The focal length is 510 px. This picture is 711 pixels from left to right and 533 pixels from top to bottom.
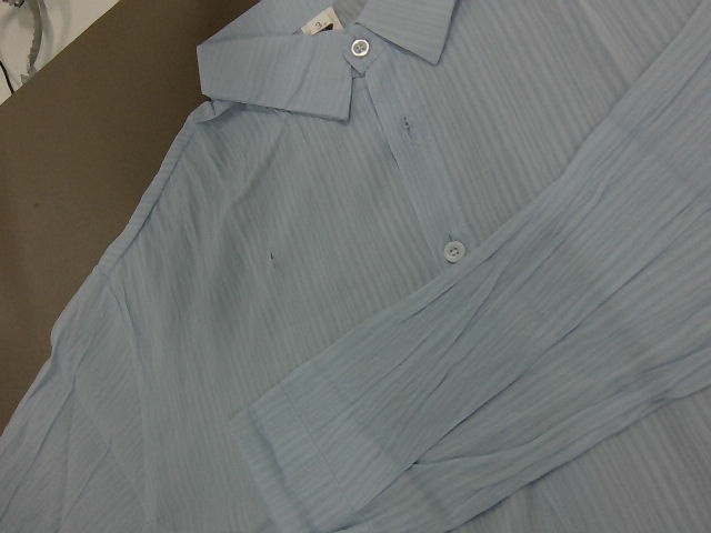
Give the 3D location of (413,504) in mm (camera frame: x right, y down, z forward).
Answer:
(32, 134, 286)

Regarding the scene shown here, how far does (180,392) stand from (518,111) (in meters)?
0.288

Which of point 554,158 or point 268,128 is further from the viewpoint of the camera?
point 268,128

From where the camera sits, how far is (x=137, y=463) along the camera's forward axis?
36.8 cm

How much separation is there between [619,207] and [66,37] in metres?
0.640

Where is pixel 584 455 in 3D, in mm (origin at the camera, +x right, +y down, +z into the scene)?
(115, 97, 260)

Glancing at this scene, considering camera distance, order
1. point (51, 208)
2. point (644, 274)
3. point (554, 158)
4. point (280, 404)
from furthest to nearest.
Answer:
1. point (51, 208)
2. point (280, 404)
3. point (554, 158)
4. point (644, 274)

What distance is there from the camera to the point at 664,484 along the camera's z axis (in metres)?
0.245

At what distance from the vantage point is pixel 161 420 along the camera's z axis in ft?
1.196

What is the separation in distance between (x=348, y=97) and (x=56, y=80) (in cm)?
28.6

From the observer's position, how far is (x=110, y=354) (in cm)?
39.0

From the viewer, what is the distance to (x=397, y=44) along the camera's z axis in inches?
12.90

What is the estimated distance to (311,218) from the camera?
1.110 feet

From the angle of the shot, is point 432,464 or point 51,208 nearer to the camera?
point 432,464

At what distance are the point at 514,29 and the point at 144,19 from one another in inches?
11.59

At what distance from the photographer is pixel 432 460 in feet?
0.942

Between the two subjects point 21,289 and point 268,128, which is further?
point 21,289

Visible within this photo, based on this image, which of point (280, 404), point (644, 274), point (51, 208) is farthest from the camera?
point (51, 208)

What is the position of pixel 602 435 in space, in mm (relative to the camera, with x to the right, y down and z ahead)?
(123, 86, 257)

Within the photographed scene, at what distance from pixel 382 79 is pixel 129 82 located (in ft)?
0.721

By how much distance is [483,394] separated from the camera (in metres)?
0.281

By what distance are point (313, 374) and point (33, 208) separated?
30.2 cm

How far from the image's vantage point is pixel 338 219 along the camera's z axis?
33.1 centimetres
